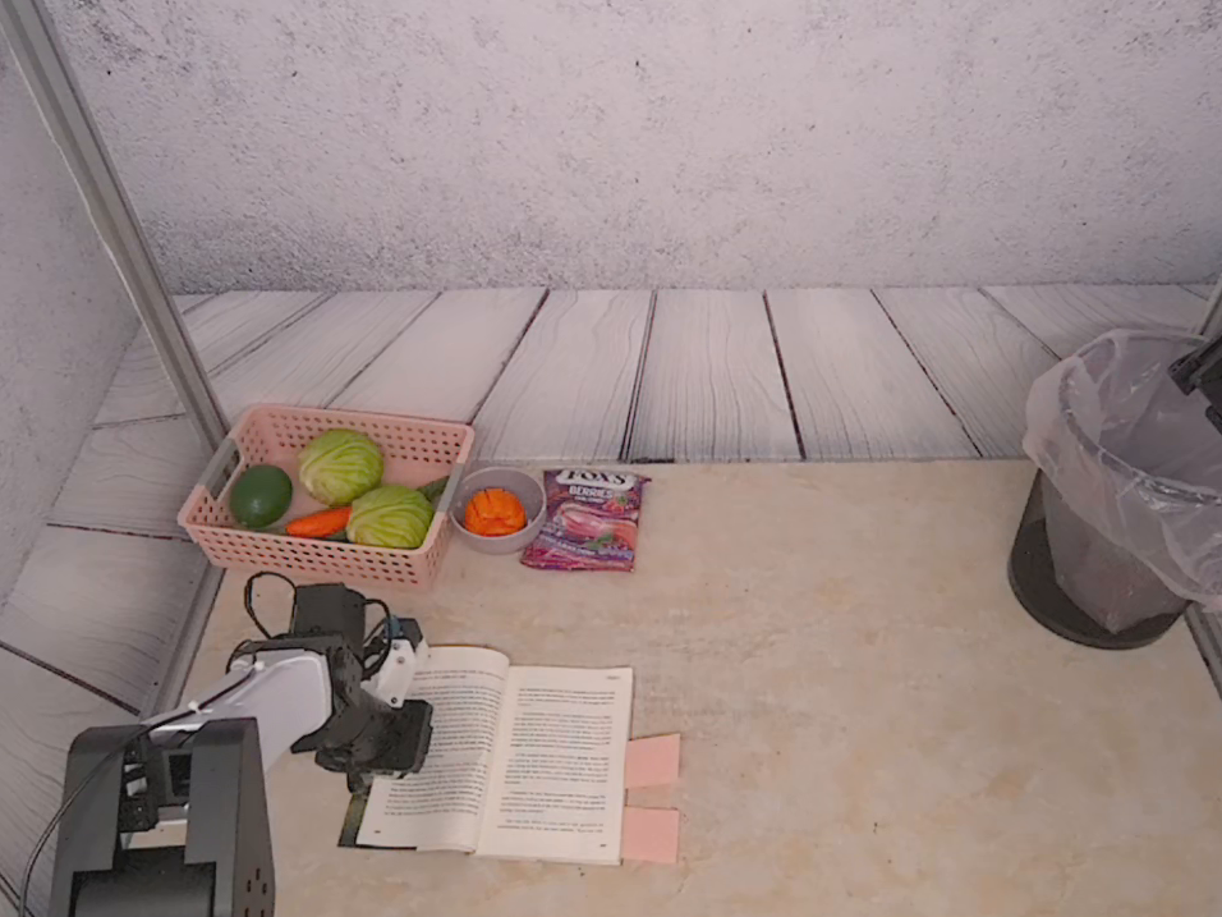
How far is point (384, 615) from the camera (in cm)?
86.0
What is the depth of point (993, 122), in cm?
93.9
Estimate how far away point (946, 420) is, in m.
1.222
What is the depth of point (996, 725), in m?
0.997
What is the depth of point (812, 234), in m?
1.026
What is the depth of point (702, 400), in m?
1.192
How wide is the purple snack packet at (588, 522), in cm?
12.4
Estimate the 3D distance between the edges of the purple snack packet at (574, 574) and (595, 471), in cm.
13.5
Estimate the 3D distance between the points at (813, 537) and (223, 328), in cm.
73.4
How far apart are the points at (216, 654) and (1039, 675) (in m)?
0.898
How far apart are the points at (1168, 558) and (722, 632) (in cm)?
44.5
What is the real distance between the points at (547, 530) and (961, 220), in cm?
56.4
